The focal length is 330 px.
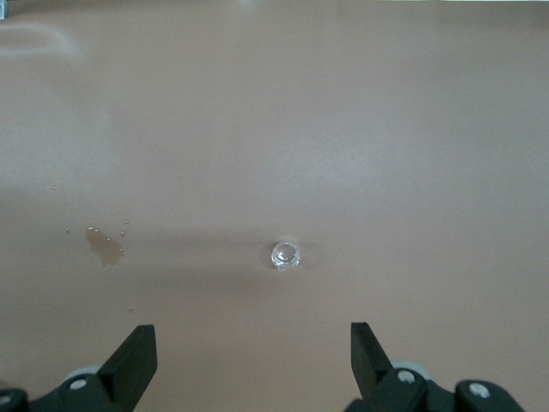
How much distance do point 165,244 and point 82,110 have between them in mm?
309

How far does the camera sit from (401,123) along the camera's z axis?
633 millimetres

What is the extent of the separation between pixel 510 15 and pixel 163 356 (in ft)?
3.090

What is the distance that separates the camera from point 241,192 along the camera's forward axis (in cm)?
64.8

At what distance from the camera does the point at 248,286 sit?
65.8cm

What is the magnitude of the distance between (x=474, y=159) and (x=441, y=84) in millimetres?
156

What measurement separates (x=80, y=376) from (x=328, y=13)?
0.687 m

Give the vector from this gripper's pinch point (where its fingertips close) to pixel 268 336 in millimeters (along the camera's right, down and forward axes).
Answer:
(-6, 199, 498)

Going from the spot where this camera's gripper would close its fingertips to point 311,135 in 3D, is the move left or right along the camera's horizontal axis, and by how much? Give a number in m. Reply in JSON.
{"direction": "right", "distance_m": 0.079}

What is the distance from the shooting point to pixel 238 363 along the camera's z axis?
66.6 centimetres

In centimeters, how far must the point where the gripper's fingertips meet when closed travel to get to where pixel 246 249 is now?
49.3

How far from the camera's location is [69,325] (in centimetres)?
67.1

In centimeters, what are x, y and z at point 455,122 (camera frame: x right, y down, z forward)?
(34.1, -16.3, 63.0)

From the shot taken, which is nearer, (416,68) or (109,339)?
(416,68)

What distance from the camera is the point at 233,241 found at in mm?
654

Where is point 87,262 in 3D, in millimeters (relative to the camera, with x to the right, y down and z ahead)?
(-381, 110, 664)

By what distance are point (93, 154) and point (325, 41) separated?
1.647ft

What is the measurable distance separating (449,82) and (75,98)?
0.723 metres

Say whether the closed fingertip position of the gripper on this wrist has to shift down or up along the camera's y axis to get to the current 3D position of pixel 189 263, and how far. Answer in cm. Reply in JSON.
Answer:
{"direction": "down", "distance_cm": 5.1}

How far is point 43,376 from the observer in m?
0.677

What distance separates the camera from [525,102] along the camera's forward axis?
0.623 m

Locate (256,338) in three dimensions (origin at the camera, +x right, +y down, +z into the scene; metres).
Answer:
(-0.039, 0.262, 0.663)

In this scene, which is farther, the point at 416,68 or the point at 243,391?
the point at 243,391

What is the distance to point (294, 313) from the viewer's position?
0.658 m
